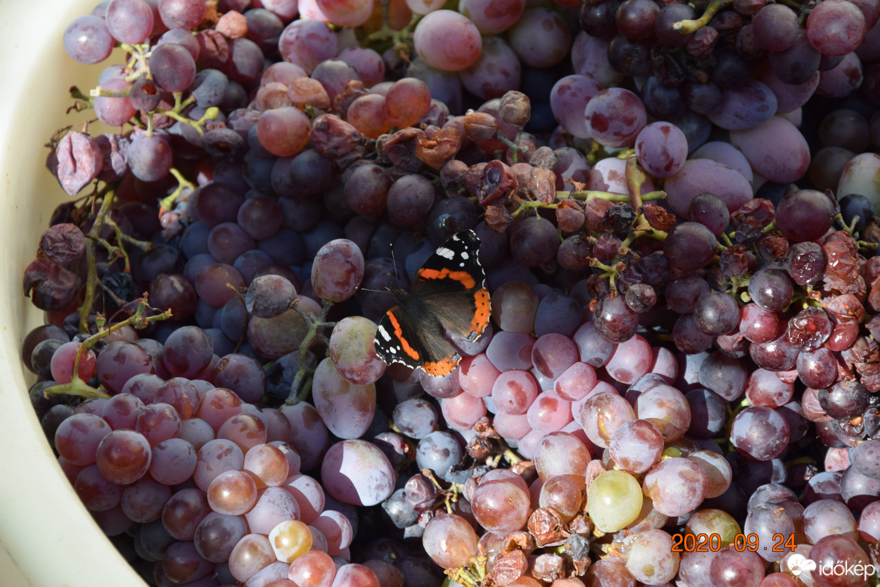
Let me check the distance from the green grape seen at (614,500) to the red admiral butterfly seen at (436,309).
1: 14.4 centimeters 2: 9.0 centimeters 3: 23.0 centimeters 4: 36.9 centimeters
Answer: 2
Please report the distance between the lens and the green grape seen at (614,500).
1: 24.2 centimeters 2: 46.6 centimeters
Answer: 1
What distance is the pink grape seen at (342,402) from the camera at?
1: 27.6 centimeters 2: 13.5 centimeters 3: 6.6 centimeters
Answer: 1
Pixel (324,396) from the pink grape seen at (342,402), distance? (in cm)
Answer: 0.8 centimeters.
